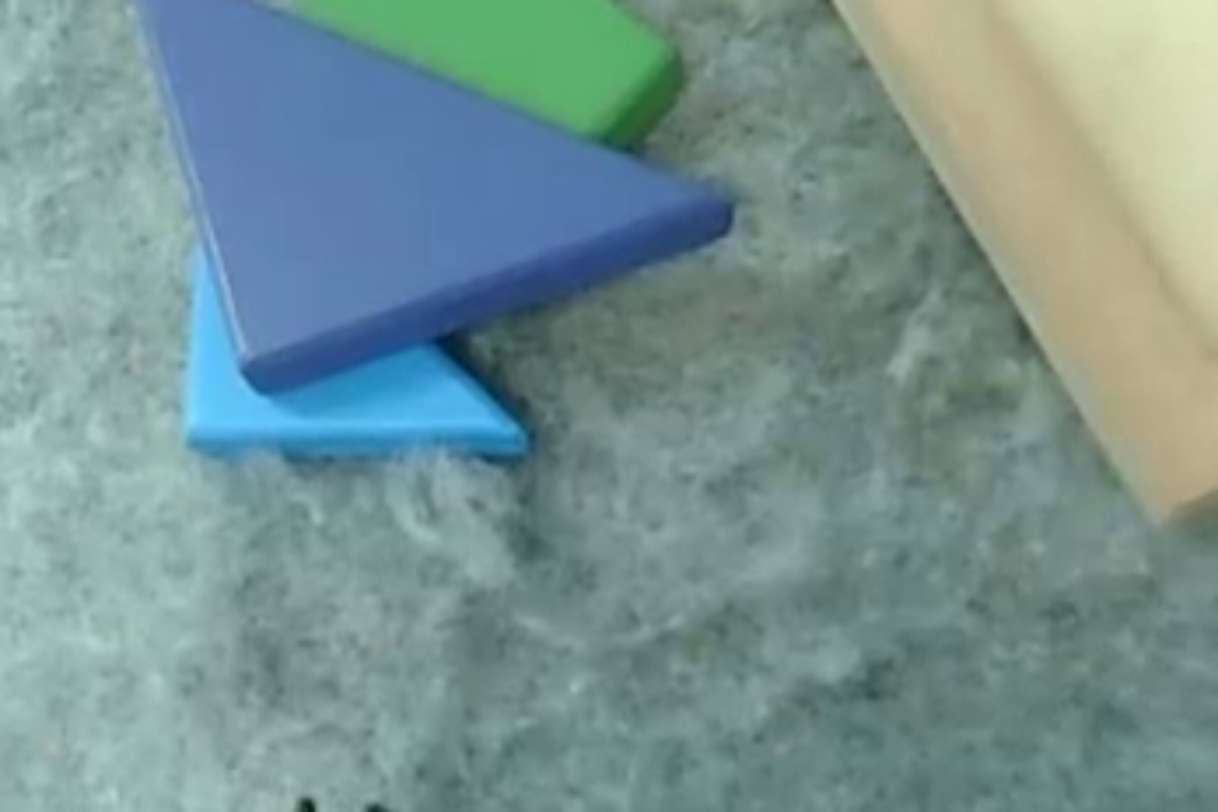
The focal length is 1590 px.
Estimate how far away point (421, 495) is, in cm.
15.6
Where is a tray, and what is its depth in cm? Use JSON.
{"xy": [1079, 253], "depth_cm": 14.7}
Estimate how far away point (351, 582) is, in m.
0.157
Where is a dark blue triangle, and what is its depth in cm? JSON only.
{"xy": [400, 190], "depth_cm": 14.2}
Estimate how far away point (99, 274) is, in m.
0.168
